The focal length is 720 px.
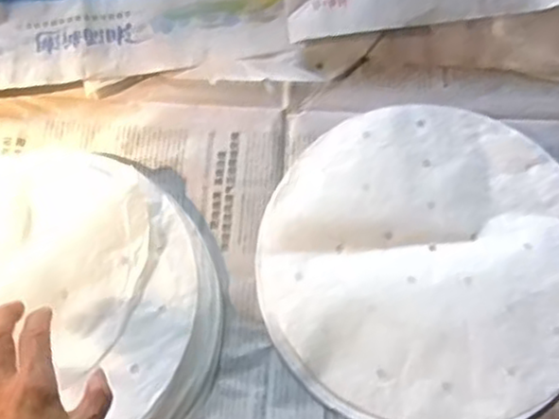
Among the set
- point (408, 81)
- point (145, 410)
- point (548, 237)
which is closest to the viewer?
point (145, 410)

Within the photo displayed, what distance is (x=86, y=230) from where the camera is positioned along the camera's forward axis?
1.791ft

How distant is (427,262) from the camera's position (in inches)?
21.36

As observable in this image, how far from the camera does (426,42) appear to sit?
61.2 centimetres

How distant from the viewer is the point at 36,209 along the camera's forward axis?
1.814 ft

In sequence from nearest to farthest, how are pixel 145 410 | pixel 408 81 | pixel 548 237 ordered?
pixel 145 410, pixel 548 237, pixel 408 81

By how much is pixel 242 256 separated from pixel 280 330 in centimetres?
6.5

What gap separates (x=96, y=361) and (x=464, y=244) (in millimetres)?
286

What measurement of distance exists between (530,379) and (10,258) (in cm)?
38.5

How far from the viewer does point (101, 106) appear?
1.946 feet

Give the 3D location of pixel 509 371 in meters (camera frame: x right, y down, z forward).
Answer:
(0.160, 0.113, 0.506)

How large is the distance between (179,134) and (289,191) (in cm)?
10.6

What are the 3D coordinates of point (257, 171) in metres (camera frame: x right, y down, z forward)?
(-0.017, -0.030, 0.576)

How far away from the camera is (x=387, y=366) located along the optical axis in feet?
1.678

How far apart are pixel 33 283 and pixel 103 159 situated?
111 millimetres

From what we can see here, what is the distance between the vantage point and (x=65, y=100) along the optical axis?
59.2 centimetres

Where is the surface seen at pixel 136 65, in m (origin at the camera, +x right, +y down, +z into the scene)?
(-0.120, -0.121, 0.605)

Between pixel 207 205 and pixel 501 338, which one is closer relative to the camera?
pixel 501 338

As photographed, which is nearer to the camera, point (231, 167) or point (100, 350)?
point (100, 350)

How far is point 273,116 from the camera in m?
0.592

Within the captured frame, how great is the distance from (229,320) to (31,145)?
214 mm

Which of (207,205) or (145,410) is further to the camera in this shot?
(207,205)

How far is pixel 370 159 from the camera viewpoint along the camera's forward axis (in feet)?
1.858
